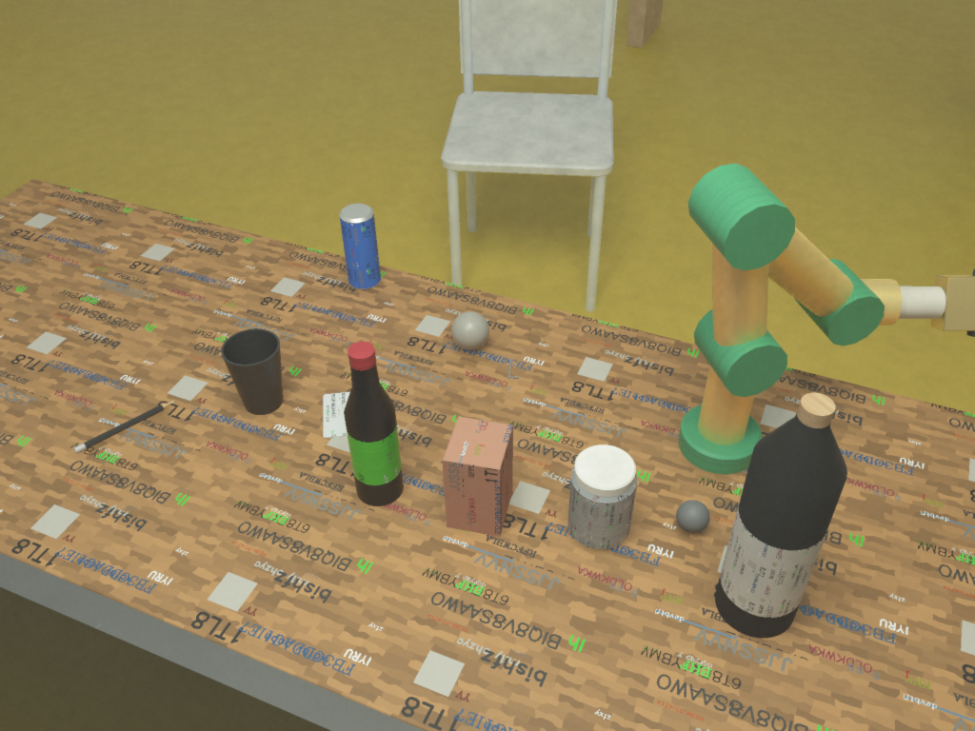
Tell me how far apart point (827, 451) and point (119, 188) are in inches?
112.67

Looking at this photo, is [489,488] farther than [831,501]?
Yes

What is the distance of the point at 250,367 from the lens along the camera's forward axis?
3.893 ft

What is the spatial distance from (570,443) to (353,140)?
2423 mm

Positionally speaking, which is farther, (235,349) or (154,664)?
(235,349)

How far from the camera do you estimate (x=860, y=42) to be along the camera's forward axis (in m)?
3.991

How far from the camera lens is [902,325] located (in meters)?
2.517

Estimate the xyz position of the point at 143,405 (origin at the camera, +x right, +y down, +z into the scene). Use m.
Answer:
(-0.483, 0.057, 1.275)

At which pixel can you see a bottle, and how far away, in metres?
(371, 431), 1.046 metres

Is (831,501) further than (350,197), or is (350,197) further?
(350,197)

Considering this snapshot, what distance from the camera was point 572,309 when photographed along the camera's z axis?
8.480 feet

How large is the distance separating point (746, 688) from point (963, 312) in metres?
0.581

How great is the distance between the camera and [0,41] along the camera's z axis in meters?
4.110

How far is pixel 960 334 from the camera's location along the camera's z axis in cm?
248.3

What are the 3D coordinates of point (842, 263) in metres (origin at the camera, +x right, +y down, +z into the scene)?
(0.467, -0.135, 1.197)

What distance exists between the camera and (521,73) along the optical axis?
8.346ft

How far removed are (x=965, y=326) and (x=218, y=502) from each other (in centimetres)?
98.6

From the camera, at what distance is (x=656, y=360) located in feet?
4.382
